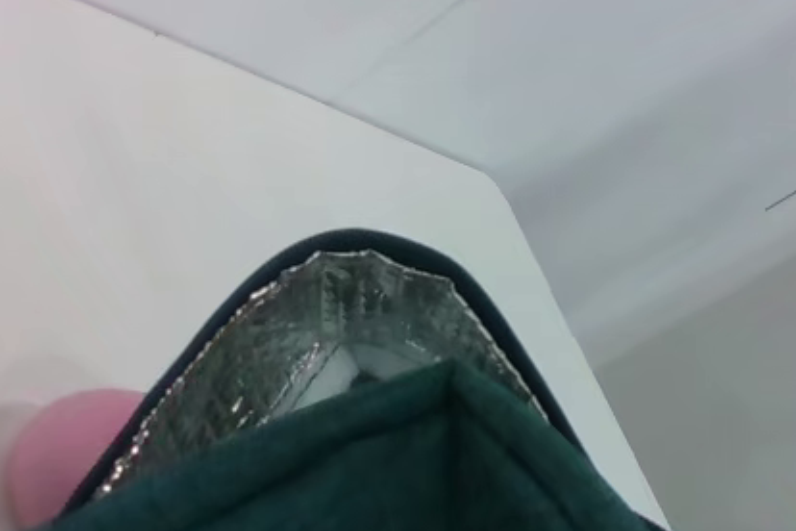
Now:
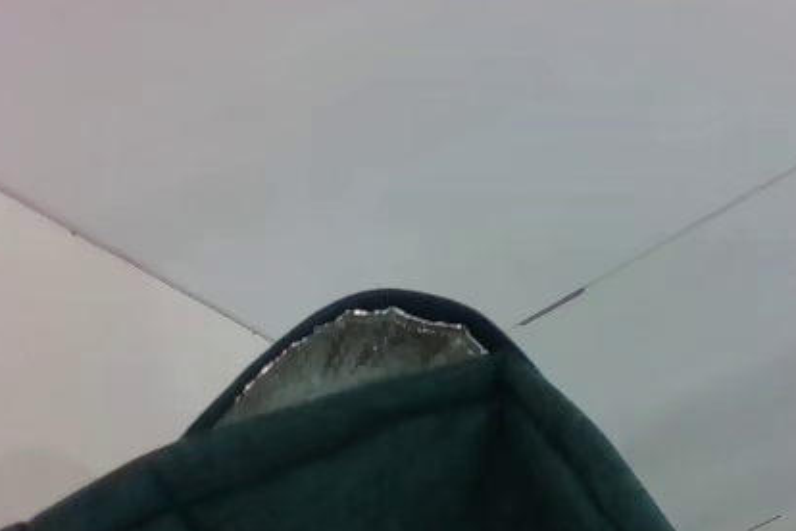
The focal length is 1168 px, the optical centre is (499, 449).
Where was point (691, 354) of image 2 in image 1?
[677, 14]
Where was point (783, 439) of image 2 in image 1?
[795, 104]
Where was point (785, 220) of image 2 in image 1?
out of view
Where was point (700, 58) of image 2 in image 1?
out of view
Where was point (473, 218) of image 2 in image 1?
out of view
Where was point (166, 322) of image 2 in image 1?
[40, 30]
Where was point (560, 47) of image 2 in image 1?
out of view
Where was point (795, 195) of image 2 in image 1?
out of view
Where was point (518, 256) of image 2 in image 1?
out of view
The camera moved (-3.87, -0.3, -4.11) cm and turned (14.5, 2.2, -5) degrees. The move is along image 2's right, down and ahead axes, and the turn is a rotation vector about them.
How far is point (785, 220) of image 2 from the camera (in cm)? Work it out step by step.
In image 1: out of view, so can't triangulate
Depth: about 68.5 cm
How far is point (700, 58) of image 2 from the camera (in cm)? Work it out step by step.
In image 1: out of view, so can't triangulate
Depth: about 52.0 cm
